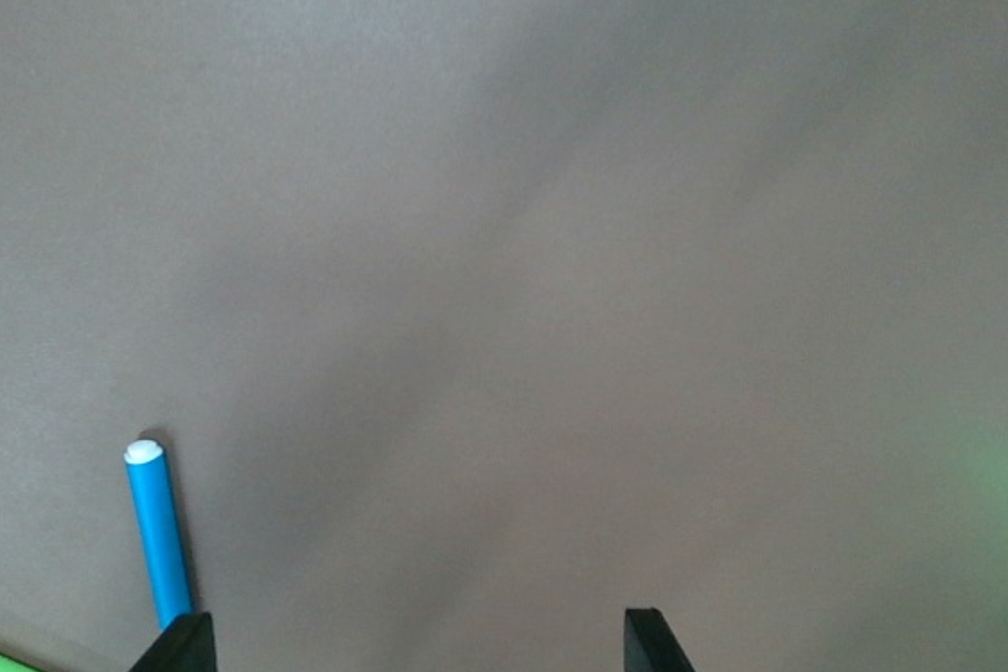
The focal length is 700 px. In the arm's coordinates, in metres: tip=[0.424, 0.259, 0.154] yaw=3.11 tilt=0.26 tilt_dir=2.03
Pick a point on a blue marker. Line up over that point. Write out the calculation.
Blue marker: pixel (148, 473)
Where the gripper would land: (393, 385)
Offset right in the image ≈ -0.106 m
Offset up in the image ≈ -0.029 m
Image right, in the arm's axes = (cos(yaw), sin(yaw)) = (cos(3.11), sin(3.11)) = (-1.000, 0.032)
Image up, in the arm's axes = (-sin(yaw), cos(yaw)) = (-0.032, -1.000)
Move = offset right · image right + offset up · image up = -0.106 · (-1.000, 0.032) + (-0.029) · (-0.032, -1.000) = (0.107, 0.026) m
Target = tip + move = (0.424, 0.259) + (0.107, 0.026) = (0.531, 0.285) m
Distance to move = √(0.107² + 0.026²) = 0.110 m
Lined up before the move (within 0.02 m)? 0.110 ≥ 0.02, so no
